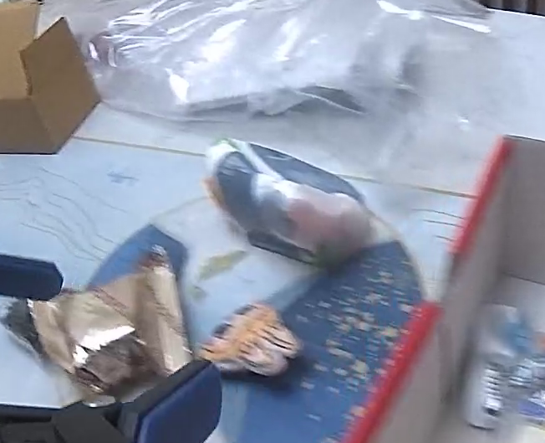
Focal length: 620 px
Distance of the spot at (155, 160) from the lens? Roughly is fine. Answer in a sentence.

The camera is separated from the spot at (155, 160) by 54 centimetres.

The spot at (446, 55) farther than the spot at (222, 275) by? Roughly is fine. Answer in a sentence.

The difference in camera distance, the spot at (446, 55) minus the spot at (222, 275), is 14 centimetres.

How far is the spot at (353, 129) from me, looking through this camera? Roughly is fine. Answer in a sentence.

Along the camera's viewing axis, the spot at (353, 129) is 48 centimetres out.

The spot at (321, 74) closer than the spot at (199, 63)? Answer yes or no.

yes

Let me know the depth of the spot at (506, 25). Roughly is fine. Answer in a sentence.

Along the camera's viewing axis, the spot at (506, 25) is 59 centimetres out.

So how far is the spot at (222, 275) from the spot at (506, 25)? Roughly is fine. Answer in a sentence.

The vector from the spot at (222, 275) to the spot at (506, 25) has a length of 40 centimetres.

